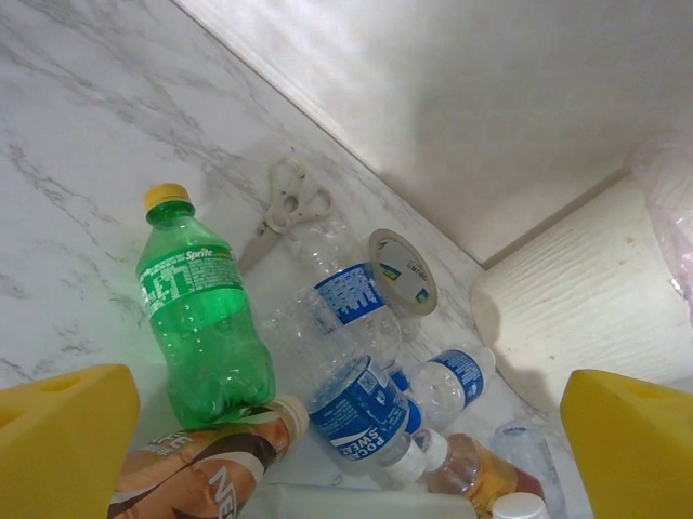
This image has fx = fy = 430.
What's the left-right and up-down distance between where the gripper is pointing and the brown-labelled bottle @ x=200, y=473? Roughly is fine.
=> 7 centimetres left; 11 centimetres down
Going 20 centimetres along the direction the fingers point: short of the green bottle @ x=196, y=297 still?
=> no
left/right distance from the fingertips to the frosted white bottle @ x=453, y=378
Roughly is fine.
=> 9 centimetres right
Left/right offset of the green bottle @ x=196, y=297 with respect to the end effector? Roughly is fine.
=> 9 centimetres left
